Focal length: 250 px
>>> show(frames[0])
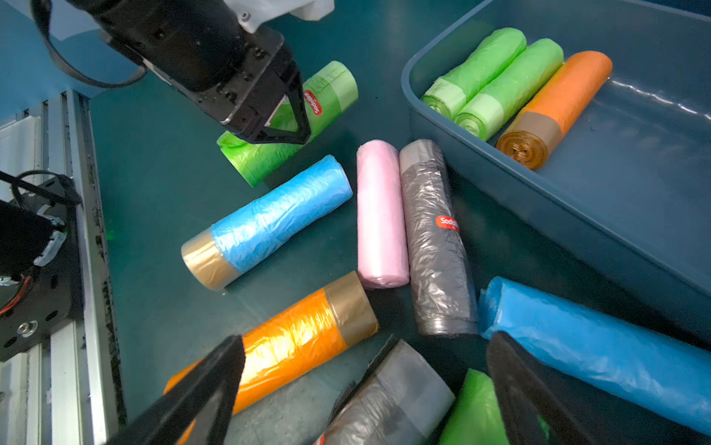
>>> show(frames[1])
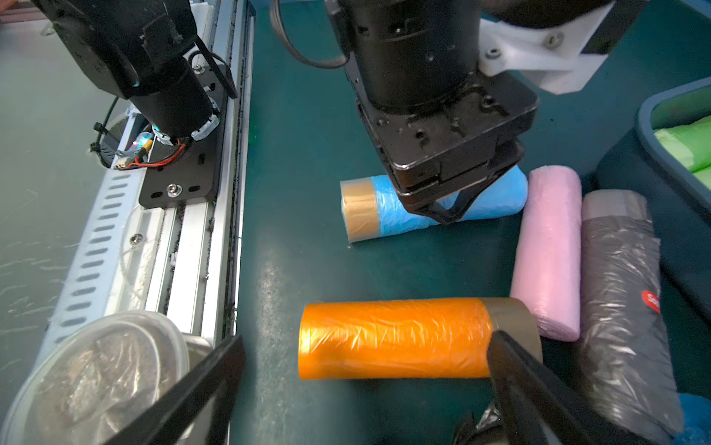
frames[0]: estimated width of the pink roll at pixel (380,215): 4.1 centimetres
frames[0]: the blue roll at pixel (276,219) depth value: 22.5 centimetres
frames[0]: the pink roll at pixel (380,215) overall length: 13.4 centimetres
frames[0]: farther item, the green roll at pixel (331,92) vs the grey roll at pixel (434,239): the green roll
